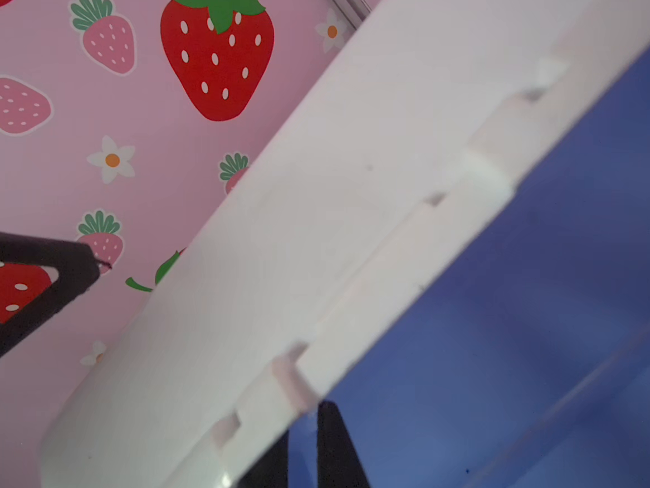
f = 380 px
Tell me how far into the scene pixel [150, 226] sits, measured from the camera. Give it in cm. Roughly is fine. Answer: 58
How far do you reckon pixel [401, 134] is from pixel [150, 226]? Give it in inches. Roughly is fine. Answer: 23
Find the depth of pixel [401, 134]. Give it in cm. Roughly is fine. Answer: 9
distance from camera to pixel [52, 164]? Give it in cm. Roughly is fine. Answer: 49
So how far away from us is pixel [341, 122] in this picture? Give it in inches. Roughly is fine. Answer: 4
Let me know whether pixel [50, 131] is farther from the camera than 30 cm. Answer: Yep.
